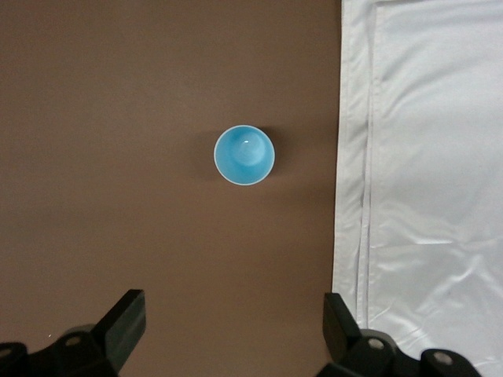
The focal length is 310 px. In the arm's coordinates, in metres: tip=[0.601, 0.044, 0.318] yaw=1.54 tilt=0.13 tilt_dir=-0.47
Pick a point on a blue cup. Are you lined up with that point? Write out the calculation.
Blue cup: at (244, 155)
Spot straight below the gripper: (258, 189)
Error right in the picture ≈ -0.022 m
Error up in the picture ≈ 0.054 m
Picture right, in the arm's axes = (cos(yaw), sin(yaw)) = (cos(1.54), sin(1.54)) = (0.031, 1.000)
Picture up, in the arm's axes = (-sin(yaw), cos(yaw)) = (-1.000, 0.031)
Move = error right * picture right + error up * picture up = -0.022 * (0.031, 1.000) + 0.054 * (-1.000, 0.031) = (-0.055, -0.020) m
Goal = tip + move = (0.601, 0.044) + (-0.055, -0.020) = (0.546, 0.024) m
Length of the move = sqrt((-0.055)^2 + (-0.020)^2) = 0.059 m
Lined up (within 0.02 m)? 0.059 >= 0.02, so no
